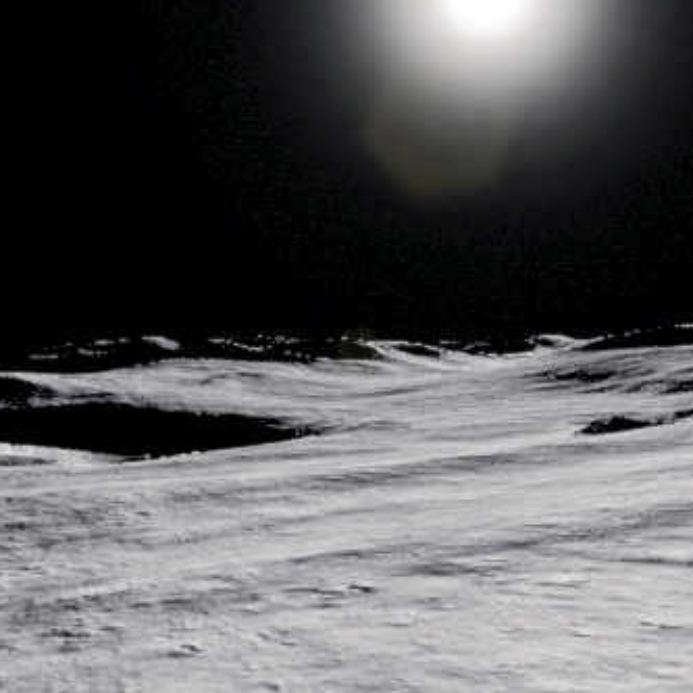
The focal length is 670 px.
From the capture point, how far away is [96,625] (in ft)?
63.2

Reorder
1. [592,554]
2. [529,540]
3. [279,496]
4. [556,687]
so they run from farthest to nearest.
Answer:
1. [279,496]
2. [529,540]
3. [592,554]
4. [556,687]

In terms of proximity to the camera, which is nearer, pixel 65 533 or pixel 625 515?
pixel 625 515

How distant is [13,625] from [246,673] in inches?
477

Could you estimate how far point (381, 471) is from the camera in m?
56.5

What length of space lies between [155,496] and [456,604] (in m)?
38.9

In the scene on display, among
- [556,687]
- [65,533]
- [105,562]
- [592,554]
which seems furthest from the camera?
[65,533]

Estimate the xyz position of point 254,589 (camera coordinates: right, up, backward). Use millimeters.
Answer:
(-3063, -8239, -21063)

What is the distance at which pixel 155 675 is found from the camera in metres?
13.9

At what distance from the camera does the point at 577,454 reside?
56370mm

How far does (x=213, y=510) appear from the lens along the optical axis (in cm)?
4401

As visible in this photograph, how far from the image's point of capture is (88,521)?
42587 mm

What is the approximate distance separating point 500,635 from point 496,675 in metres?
2.18

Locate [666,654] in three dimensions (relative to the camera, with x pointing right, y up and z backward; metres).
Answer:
(5.92, -5.77, -11.76)

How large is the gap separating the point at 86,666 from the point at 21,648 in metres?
4.03

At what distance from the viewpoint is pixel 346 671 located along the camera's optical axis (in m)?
12.7

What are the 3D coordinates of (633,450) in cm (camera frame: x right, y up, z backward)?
(2352, -909, -5480)

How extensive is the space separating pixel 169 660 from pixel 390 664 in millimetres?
5614

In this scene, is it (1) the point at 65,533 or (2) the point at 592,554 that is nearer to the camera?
(2) the point at 592,554

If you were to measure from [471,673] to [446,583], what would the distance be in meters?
6.80

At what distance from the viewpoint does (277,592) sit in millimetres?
20335

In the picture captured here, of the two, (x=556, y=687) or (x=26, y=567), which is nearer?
(x=556, y=687)

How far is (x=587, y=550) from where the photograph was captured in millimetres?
20519
